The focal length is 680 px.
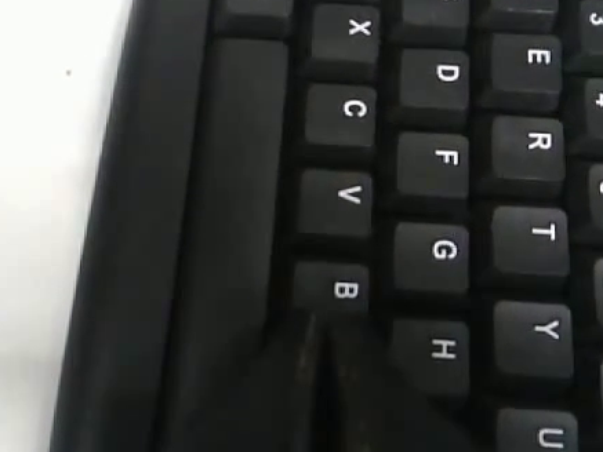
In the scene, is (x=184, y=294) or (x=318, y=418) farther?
(x=184, y=294)

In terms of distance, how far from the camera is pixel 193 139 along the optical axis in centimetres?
14.0

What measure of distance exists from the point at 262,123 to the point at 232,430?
0.075m

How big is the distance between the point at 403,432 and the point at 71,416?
0.076 meters

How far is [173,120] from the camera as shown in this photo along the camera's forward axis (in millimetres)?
141

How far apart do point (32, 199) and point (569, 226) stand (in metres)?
0.114

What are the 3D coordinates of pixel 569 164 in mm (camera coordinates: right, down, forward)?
(54, -12, 136)

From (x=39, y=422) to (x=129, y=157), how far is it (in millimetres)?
56

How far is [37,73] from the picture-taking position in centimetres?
16.0

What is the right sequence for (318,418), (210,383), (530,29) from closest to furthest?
(318,418)
(210,383)
(530,29)

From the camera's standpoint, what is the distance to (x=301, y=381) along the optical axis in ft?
0.295

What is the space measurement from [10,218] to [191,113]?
4.7 centimetres

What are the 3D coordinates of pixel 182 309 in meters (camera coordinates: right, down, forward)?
(-0.022, 0.016, 0.129)

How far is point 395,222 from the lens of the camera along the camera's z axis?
13.2 centimetres

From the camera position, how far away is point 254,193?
134mm

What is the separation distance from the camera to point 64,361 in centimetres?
13.7

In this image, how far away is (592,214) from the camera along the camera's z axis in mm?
131

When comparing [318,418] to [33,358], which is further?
[33,358]

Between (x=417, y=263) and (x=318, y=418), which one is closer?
(x=318, y=418)

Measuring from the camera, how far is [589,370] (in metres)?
0.125

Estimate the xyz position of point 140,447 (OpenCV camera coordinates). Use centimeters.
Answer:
(-2.9, 3.9, 12.3)

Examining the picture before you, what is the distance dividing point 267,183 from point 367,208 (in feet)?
0.067

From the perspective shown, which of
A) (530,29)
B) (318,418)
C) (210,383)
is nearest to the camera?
(318,418)
